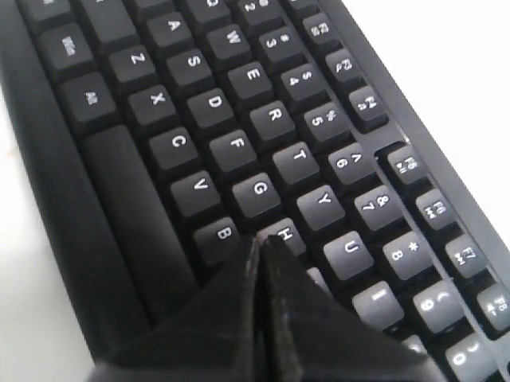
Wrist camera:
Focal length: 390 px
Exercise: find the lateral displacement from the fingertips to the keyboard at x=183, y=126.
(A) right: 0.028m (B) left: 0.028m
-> (B) left: 0.028m
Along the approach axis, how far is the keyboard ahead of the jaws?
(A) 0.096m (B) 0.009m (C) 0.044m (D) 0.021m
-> (C) 0.044m
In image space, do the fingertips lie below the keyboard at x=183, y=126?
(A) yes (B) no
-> (A) yes
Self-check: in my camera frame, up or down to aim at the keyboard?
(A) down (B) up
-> (B) up
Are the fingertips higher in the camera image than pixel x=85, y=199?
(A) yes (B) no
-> (B) no
